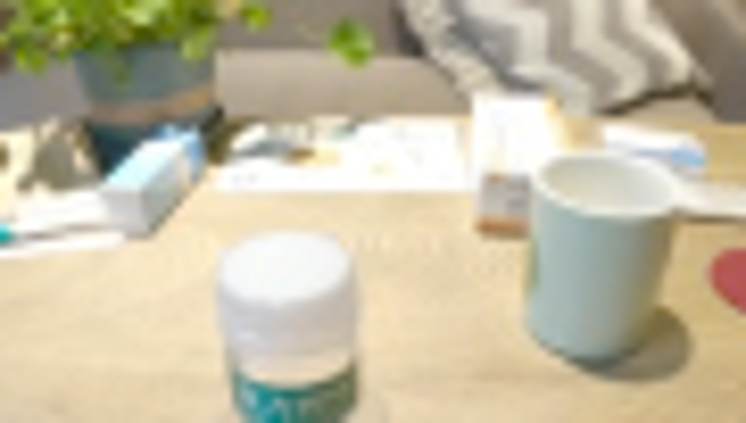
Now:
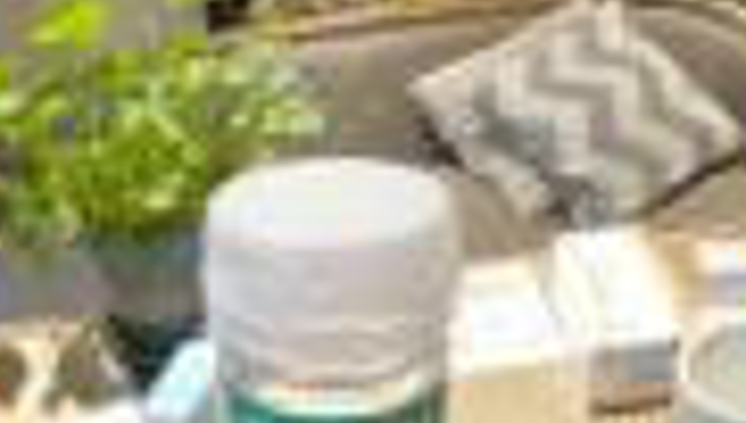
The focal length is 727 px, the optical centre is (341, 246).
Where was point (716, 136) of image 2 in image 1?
[670, 65]
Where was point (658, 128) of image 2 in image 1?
[614, 48]
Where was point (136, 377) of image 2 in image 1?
[101, 166]
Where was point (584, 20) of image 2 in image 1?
out of view
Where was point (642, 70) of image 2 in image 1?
out of view
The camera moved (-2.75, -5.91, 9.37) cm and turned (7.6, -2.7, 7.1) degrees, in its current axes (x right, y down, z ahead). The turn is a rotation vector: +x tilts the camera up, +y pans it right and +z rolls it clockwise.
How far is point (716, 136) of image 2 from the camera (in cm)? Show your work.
Same point in image 1: (670, 65)
Lens distortion: too large to triangulate
Estimated depth ≈ 118.4 cm
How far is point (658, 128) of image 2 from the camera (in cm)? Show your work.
Same point in image 1: (614, 48)
Lens distortion: too large to triangulate
Estimated depth ≈ 118.0 cm
